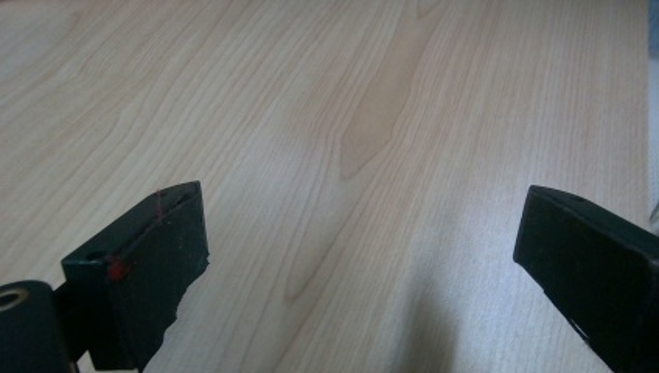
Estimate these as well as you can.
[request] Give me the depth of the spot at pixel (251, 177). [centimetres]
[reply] Somewhere near 16.0cm.
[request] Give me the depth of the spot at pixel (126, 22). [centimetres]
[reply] Somewhere near 22.6cm.
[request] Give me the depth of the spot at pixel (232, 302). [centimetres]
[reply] Somewhere near 13.2cm.
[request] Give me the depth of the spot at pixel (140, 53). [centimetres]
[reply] Somewhere near 20.9cm.
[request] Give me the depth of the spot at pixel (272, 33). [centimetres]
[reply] Somewhere near 21.2cm.
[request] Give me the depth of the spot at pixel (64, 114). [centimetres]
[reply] Somewhere near 18.8cm.
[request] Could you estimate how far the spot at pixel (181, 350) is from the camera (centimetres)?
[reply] The depth is 12.4cm.
